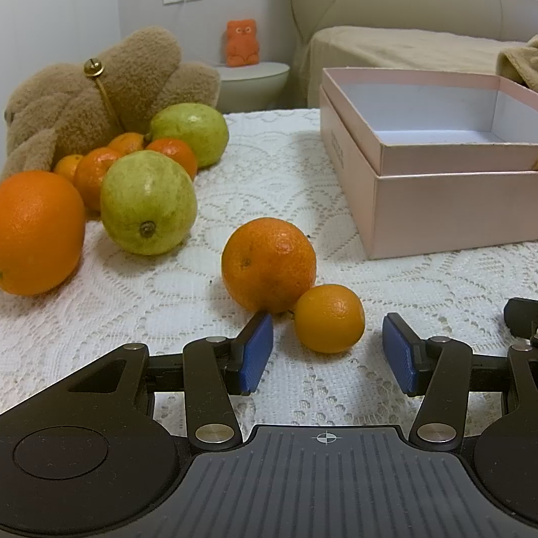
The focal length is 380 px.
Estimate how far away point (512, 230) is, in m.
0.213
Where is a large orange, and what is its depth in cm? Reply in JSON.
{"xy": [31, 231], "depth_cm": 15.1}
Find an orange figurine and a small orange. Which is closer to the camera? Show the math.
Orange figurine: pixel (240, 42), depth: about 137.5 cm
Small orange: pixel (330, 318), depth: about 14.7 cm
Depths: 14.7 < 137.5
Closer: small orange
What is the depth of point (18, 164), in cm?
21.5
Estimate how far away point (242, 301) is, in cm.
16.3
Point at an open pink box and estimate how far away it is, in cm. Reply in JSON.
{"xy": [490, 208], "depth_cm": 20.0}
